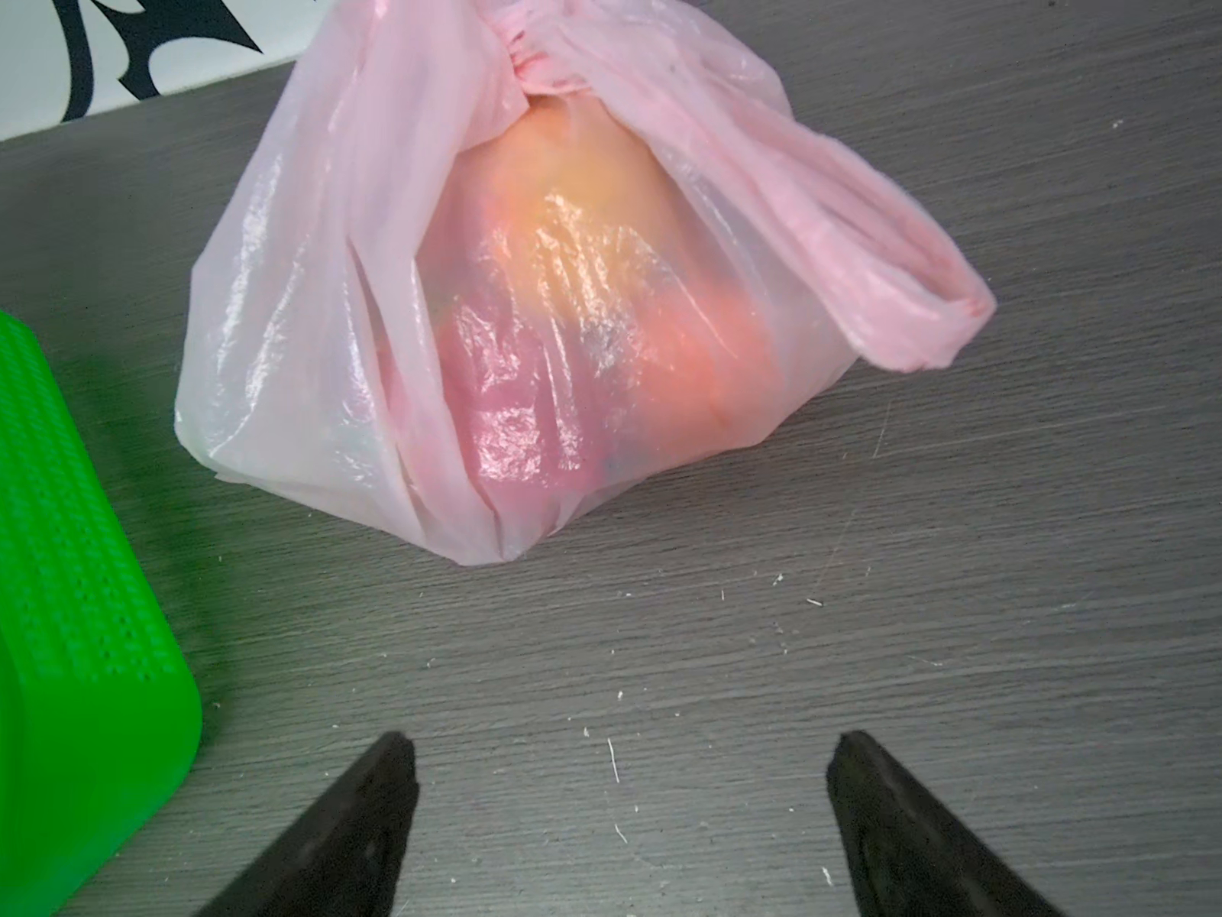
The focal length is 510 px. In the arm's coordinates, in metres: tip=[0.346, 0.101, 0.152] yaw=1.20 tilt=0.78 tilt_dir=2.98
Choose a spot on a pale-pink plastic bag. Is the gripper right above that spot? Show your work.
Pale-pink plastic bag: at (308, 332)
Where the gripper would land: (704, 680)
Error right in the picture ≈ -0.106 m
Error up in the picture ≈ 0.099 m
Picture right, in the arm's axes = (cos(yaw), sin(yaw)) = (cos(1.20), sin(1.20)) = (0.362, 0.932)
Picture up, in the arm's axes = (-sin(yaw), cos(yaw)) = (-0.932, 0.362)
Move = error right × picture right + error up × picture up = -0.106 × (0.362, 0.932) + 0.099 × (-0.932, 0.362) = (-0.131, -0.063) m
Goal = tip + move = (0.346, 0.101) + (-0.131, -0.063) = (0.215, 0.038) m
Length of the move = √((-0.131)² + (-0.063)²) = 0.145 m
Lined up (within 0.02 m)? 0.145 ≥ 0.02, so no
